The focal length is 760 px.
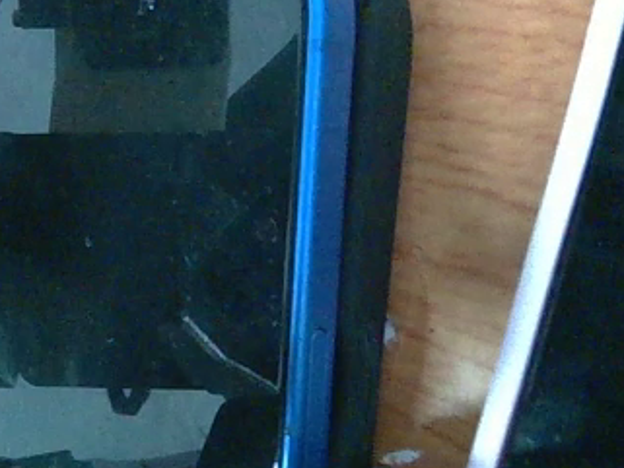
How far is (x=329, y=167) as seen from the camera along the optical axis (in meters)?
0.085

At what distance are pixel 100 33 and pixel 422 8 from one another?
0.042 metres

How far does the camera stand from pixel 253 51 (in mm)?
86

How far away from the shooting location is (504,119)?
0.094 m

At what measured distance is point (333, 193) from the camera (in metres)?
0.085

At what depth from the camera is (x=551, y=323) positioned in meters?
0.082

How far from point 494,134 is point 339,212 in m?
0.022

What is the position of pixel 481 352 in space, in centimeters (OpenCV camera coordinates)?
(2.0, 1.4, 9.7)

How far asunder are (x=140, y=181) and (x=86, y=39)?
0.92 inches

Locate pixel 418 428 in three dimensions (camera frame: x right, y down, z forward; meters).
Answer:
(0.013, 0.025, 0.101)

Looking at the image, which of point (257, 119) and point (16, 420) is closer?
point (257, 119)

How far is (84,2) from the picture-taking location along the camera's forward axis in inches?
4.06

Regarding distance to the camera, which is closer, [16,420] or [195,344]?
[195,344]

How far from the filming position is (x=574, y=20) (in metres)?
0.090

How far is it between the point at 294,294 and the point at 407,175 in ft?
0.085

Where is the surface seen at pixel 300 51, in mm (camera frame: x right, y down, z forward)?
(-1, -20, 83)

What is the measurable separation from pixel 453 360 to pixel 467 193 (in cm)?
2.1

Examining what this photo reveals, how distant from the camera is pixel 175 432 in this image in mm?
94

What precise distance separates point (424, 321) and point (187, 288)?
0.031 metres

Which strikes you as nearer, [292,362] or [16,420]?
[292,362]

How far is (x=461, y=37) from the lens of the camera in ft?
0.316
